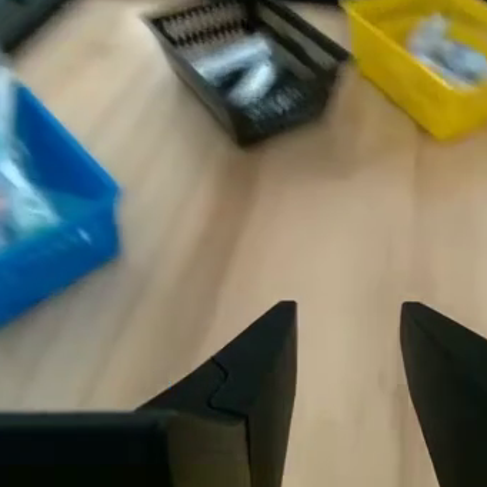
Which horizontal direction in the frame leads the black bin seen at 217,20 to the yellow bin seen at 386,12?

right

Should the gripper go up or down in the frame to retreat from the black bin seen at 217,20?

down

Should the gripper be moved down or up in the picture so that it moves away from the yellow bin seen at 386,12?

down

